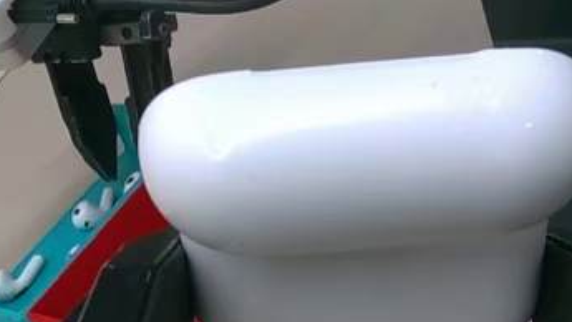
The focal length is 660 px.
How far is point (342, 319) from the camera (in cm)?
8.8
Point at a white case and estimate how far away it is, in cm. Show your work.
Pixel: (360, 209)
Opposite edges: (181, 232), (568, 199)
Size in the image = √((568 - 181)² + (232 - 199)²) = 388 px
Actual size ≈ 4.4 cm
Distance from the camera = focal length · actual size / size in the image = 660 · 4.4 / 388 = 7.5 cm
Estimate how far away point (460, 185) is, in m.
0.071
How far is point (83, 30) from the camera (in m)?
0.262
